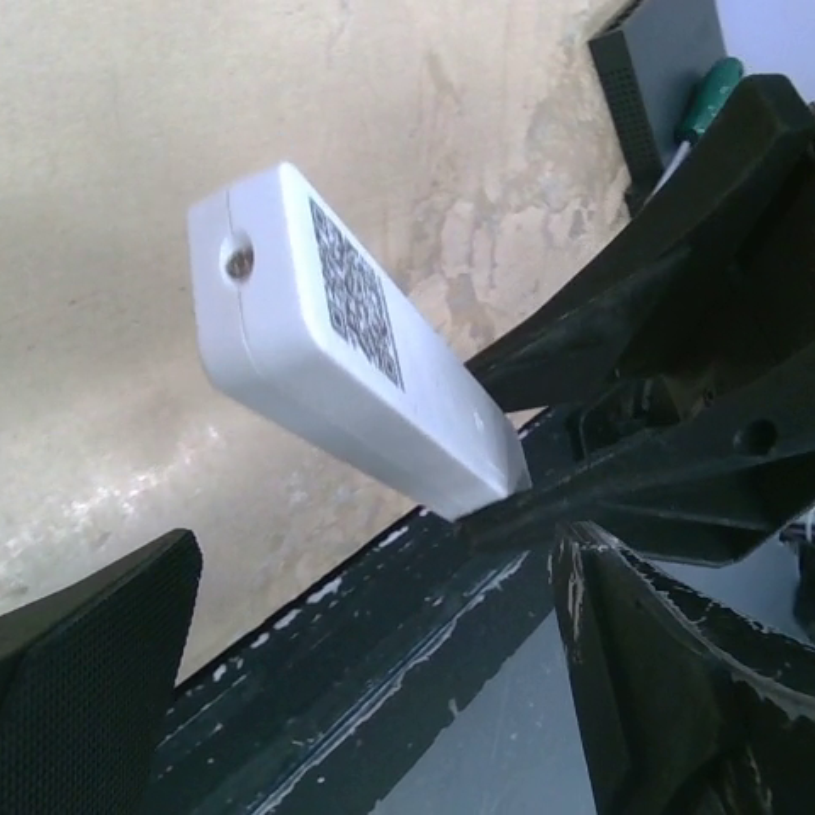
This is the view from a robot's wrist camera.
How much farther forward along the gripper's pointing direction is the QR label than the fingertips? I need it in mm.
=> 20 millimeters.
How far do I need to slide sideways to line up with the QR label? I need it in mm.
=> Left: 5 millimeters.
